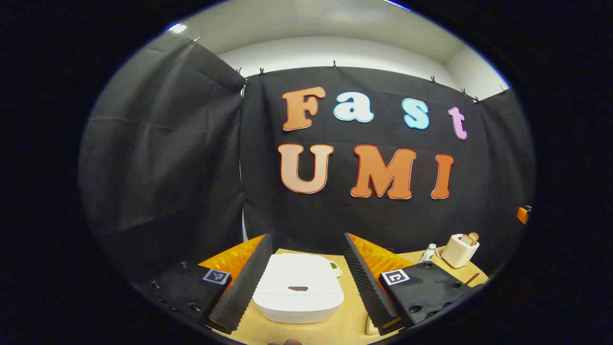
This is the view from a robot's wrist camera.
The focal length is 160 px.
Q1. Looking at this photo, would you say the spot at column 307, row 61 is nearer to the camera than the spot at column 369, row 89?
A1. No

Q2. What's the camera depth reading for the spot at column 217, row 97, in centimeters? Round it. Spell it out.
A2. Seventy centimetres

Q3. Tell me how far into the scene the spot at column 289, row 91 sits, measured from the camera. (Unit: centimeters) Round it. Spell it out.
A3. Eighty-eight centimetres

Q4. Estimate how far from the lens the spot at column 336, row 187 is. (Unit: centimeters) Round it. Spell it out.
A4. Eighty centimetres

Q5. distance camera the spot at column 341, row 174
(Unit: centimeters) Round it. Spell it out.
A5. Seventy-nine centimetres

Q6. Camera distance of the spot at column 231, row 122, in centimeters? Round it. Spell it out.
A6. Eighty-six centimetres

